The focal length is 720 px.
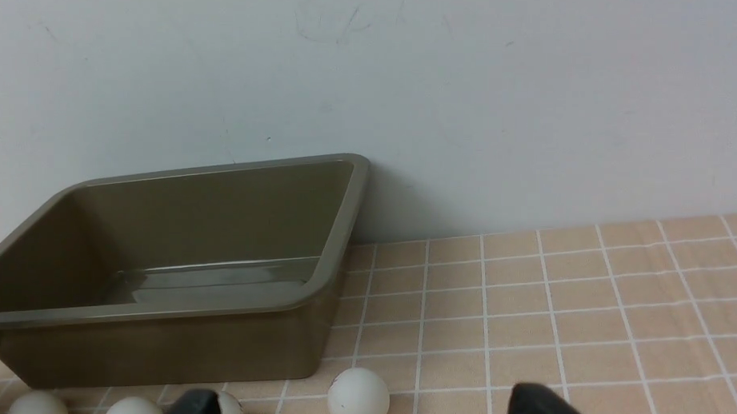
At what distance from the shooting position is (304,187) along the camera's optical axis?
0.640m

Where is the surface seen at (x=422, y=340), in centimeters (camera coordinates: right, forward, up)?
(4.0, 53.4, -9.9)

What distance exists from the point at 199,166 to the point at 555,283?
1.100 ft

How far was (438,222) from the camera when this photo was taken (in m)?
0.664

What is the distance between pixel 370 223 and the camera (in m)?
0.676

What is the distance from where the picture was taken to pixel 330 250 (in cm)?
49.2

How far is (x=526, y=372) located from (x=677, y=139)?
9.51 inches

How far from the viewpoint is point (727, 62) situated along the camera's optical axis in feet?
1.840

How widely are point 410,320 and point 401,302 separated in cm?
2.7

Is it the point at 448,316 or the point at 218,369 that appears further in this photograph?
the point at 448,316

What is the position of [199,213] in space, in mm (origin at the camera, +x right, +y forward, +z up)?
(-156, 667, -6)

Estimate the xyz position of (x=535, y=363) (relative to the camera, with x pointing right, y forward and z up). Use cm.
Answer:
(11.3, 49.3, -10.6)

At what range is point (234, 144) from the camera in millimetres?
657

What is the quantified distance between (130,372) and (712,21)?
0.497 meters

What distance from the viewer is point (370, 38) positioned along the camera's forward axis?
589mm

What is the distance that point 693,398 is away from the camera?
0.441 metres

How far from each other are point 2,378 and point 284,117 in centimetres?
32.2

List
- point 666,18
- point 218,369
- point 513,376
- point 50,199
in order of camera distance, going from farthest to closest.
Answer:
1. point 50,199
2. point 666,18
3. point 218,369
4. point 513,376

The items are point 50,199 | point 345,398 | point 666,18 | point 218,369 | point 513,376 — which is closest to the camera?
point 345,398

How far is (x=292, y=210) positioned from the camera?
0.651 meters

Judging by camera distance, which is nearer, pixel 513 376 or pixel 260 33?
pixel 513 376

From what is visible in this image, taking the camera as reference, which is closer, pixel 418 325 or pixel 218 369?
pixel 218 369

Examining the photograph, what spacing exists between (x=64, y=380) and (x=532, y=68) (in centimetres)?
43.7
